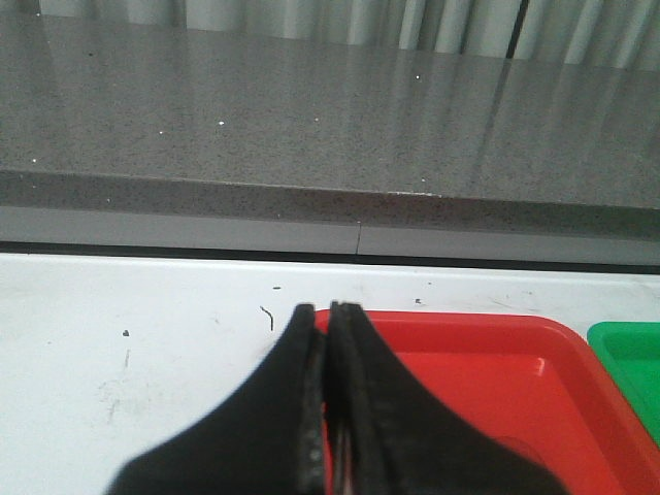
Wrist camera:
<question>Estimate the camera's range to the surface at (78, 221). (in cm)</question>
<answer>52.2 cm</answer>
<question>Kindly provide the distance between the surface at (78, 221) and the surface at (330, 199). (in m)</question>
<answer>0.259 m</answer>
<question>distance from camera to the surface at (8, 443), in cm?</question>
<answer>35.3 cm</answer>
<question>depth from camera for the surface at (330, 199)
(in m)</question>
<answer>0.519 m</answer>
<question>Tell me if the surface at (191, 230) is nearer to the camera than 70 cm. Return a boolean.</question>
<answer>true</answer>
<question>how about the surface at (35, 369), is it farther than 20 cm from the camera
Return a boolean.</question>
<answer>true</answer>
